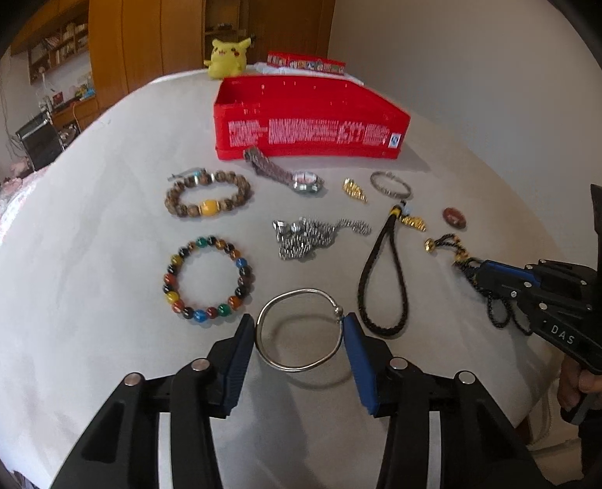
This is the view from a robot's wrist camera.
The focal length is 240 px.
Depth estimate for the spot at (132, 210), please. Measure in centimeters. 19.2
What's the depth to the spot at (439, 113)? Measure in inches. 40.6
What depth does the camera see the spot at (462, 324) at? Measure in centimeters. 14.7
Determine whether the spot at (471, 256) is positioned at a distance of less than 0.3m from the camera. yep
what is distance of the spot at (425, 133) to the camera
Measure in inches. 17.3
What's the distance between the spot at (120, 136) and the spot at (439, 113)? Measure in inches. 56.1
